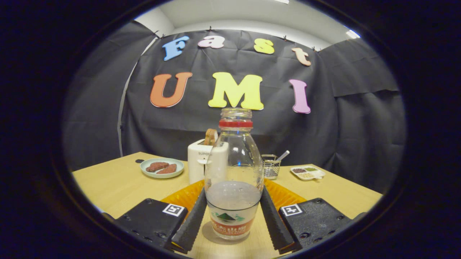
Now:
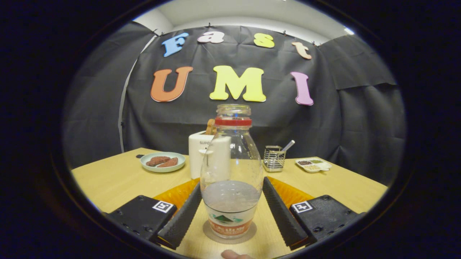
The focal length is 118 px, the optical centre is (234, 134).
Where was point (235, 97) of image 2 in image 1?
[233, 105]
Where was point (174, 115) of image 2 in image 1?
[173, 121]
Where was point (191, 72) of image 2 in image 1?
[191, 78]
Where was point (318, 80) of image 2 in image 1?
[316, 87]
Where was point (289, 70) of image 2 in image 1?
[288, 77]
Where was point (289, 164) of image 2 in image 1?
[284, 171]
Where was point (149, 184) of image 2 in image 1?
[149, 190]
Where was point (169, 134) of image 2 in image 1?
[168, 140]
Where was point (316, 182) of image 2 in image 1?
[309, 190]
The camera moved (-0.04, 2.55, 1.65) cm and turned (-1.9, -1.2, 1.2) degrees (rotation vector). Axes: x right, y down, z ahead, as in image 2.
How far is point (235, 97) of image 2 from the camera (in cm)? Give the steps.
In image 1: (233, 105)
Lens distortion: too large to triangulate
Estimated depth: about 64.9 cm
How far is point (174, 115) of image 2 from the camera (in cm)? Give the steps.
In image 1: (173, 121)
Lens distortion: too large to triangulate
Estimated depth: about 63.8 cm
